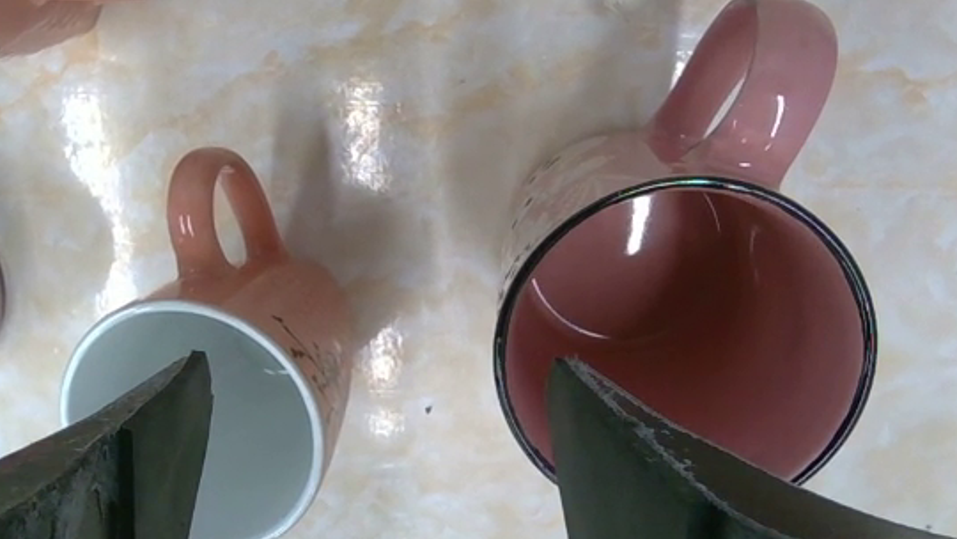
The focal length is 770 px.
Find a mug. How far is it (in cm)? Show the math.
Location: (259, 314)
Opposite edges: (130, 305), (341, 422)
Apparent size = √((341 − 130)² + (422 − 305)²) = 241 px
Actual size ≈ 6.9 cm
Distance from the camera = focal length × actual size ÷ apparent size = 770 × 6.9 ÷ 241 = 22.0 cm
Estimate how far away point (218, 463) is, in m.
0.245
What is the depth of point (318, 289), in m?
0.274
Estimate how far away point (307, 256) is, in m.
0.312
